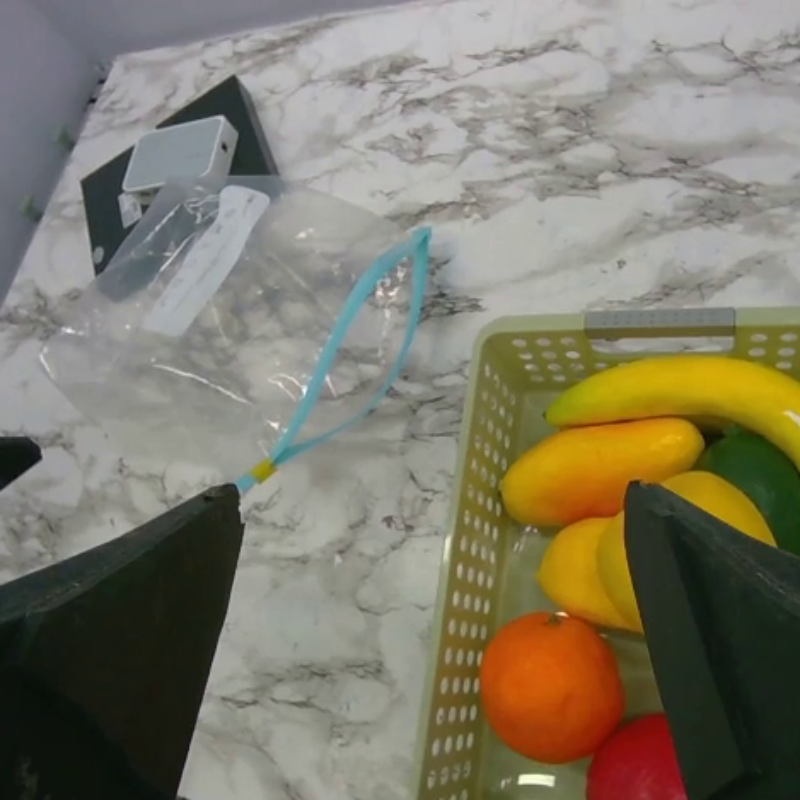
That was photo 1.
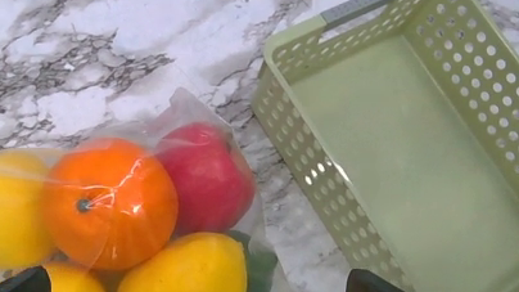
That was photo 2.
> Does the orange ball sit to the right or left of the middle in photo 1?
right
